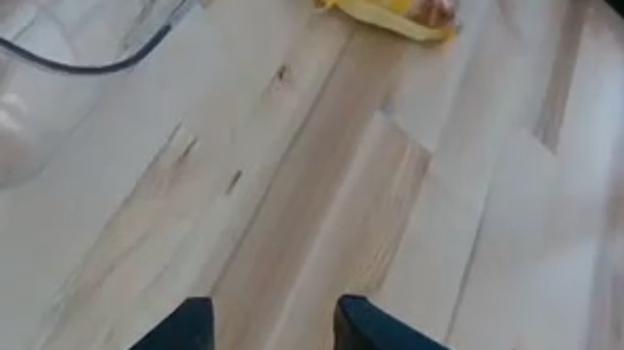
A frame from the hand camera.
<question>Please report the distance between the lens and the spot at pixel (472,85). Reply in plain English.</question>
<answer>The spot at pixel (472,85) has a depth from the camera of 47.9 centimeters.</answer>
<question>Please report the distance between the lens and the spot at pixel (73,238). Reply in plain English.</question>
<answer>The spot at pixel (73,238) has a depth from the camera of 26.8 centimeters.</answer>
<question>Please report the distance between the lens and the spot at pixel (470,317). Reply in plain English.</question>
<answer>The spot at pixel (470,317) has a depth from the camera of 38.3 centimeters.</answer>
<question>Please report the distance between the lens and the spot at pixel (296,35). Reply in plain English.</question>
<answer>The spot at pixel (296,35) has a depth from the camera of 40.1 centimeters.</answer>
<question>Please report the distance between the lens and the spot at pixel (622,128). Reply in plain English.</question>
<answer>The spot at pixel (622,128) has a depth from the camera of 57.0 centimeters.</answer>
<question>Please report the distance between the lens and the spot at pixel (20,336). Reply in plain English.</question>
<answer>The spot at pixel (20,336) has a depth from the camera of 23.9 centimeters.</answer>
